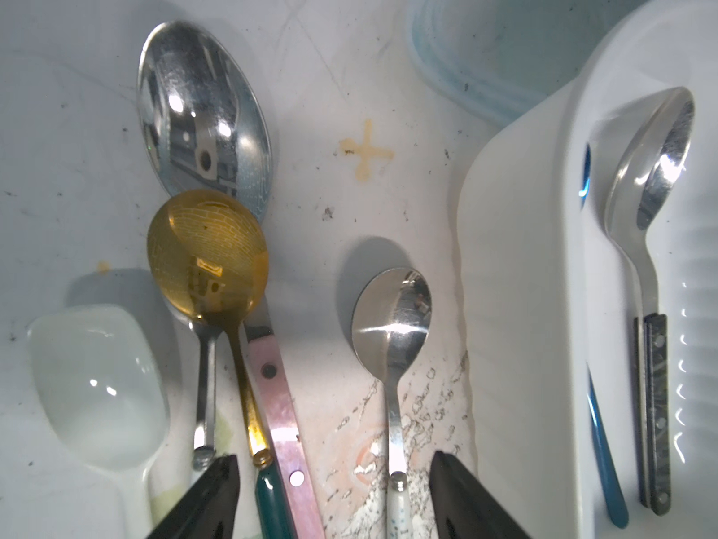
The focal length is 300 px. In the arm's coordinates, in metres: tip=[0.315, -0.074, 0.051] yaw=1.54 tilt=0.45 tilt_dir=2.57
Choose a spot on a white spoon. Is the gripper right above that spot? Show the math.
White spoon: at (97, 378)
Where the gripper would land: (315, 395)
Offset right in the picture: about -0.078 m
Offset up in the picture: about 0.020 m
Picture right, in the arm's axes = (cos(yaw), sin(yaw)) = (cos(1.54), sin(1.54)) = (0.031, 1.000)
Picture up, in the arm's axes = (-sin(yaw), cos(yaw)) = (-1.000, 0.031)
Move = offset right * picture right + offset up * picture up = -0.078 * (0.031, 1.000) + 0.020 * (-1.000, 0.031) = (-0.022, -0.077) m
Goal = tip + move = (0.315, -0.074) + (-0.022, -0.077) = (0.293, -0.151) m
Distance to move = sqrt((-0.022)^2 + (-0.077)^2) = 0.080 m
Lined up (within 0.02 m)? 0.080 >= 0.02, so no
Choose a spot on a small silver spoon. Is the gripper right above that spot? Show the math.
Small silver spoon: at (393, 306)
Where the gripper would land: (315, 395)
Offset right in the picture: about 0.027 m
Offset up in the picture: about 0.040 m
Picture right, in the arm's axes = (cos(yaw), sin(yaw)) = (cos(1.54), sin(1.54)) = (0.031, 1.000)
Picture up, in the arm's axes = (-sin(yaw), cos(yaw)) = (-1.000, 0.031)
Move = offset right * picture right + offset up * picture up = 0.027 * (0.031, 1.000) + 0.040 * (-1.000, 0.031) = (-0.039, 0.028) m
Goal = tip + move = (0.315, -0.074) + (-0.039, 0.028) = (0.276, -0.046) m
Distance to move = sqrt((-0.039)^2 + 0.028^2) = 0.048 m
Lined up (within 0.02 m)? 0.048 >= 0.02, so no
